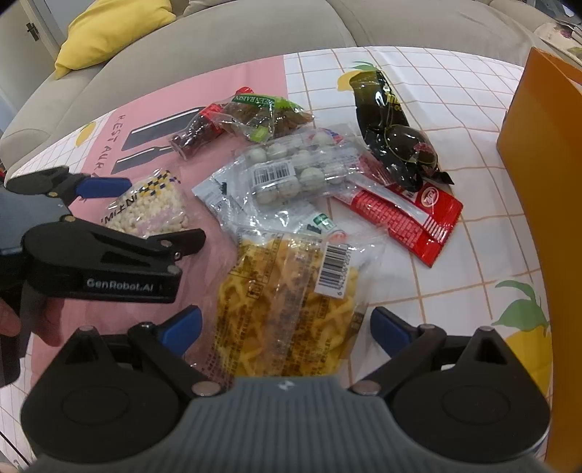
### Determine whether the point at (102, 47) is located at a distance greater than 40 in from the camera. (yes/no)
no

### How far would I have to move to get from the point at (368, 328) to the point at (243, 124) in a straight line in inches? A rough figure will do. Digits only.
7

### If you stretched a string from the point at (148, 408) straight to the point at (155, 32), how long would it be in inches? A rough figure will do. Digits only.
34

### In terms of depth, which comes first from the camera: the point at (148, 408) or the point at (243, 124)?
point at (148, 408)

